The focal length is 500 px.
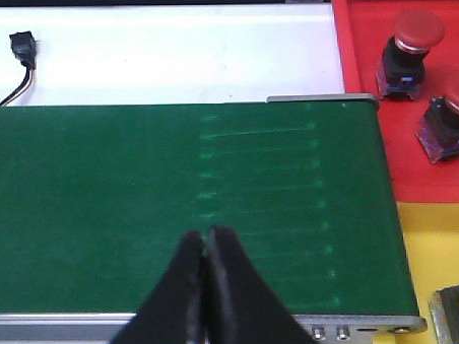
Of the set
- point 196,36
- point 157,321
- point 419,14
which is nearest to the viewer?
point 157,321

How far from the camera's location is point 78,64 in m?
0.47

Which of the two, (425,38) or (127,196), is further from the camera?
(425,38)

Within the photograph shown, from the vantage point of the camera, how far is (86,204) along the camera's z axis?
0.32m

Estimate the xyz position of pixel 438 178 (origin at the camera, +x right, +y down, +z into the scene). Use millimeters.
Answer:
(162, 4, 402)

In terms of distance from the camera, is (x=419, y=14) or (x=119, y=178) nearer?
(x=119, y=178)

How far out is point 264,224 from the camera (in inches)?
12.47

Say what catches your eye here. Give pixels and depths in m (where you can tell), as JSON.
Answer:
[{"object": "yellow tray", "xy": [422, 255], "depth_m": 0.374}, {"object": "loose cable connector", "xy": [22, 53]}]

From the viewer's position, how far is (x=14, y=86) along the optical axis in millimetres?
454

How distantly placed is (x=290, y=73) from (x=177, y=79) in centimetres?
10.5

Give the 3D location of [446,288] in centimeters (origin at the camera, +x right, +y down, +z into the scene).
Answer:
(13.6, 7.3, 33.2)

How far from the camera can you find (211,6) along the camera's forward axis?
503 millimetres

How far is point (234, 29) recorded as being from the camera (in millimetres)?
487

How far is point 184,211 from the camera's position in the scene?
321 mm

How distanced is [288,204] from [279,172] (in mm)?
23

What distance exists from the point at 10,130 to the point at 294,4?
1.001ft

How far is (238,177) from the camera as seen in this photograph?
1.089ft

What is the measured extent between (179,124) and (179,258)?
10.21 inches
